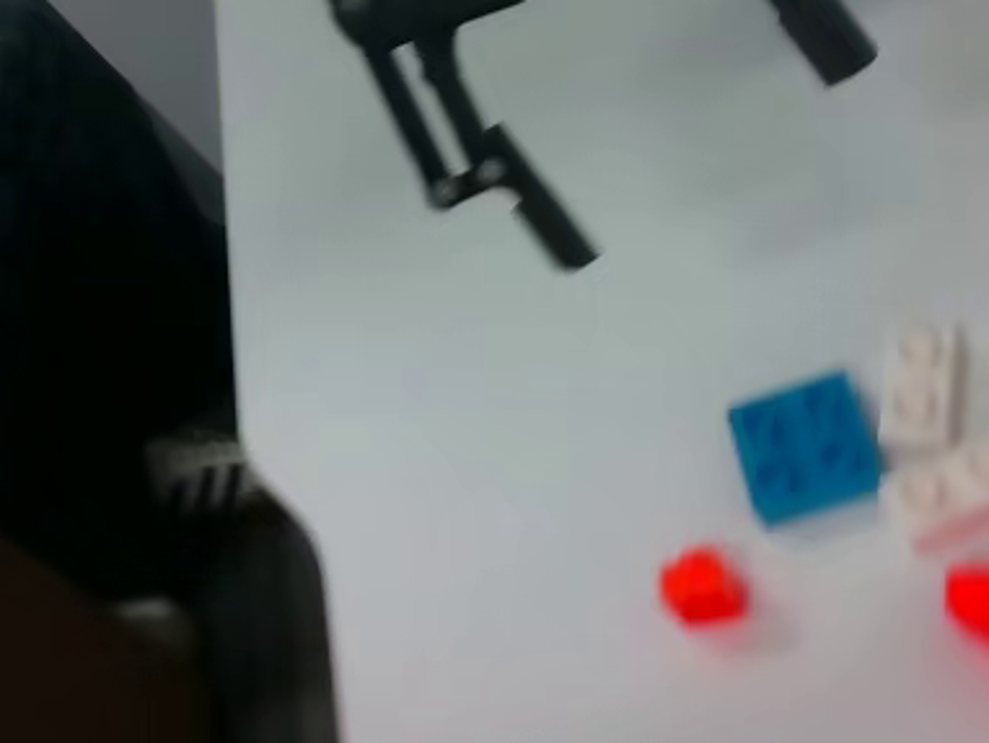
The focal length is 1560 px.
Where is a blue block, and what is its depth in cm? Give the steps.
Position in the image: (803, 446)
Edges: (740, 471), (873, 427)
Span in pixels = √((873 - 740)² + (471 - 427)²) = 140 px
Real span ≈ 3.3 cm
Distance = focal length × real span / span in pixels = 1560 × 3.3 / 140 = 36.8 cm
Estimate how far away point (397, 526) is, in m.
0.434
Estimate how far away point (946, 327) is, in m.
0.377
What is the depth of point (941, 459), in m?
0.357
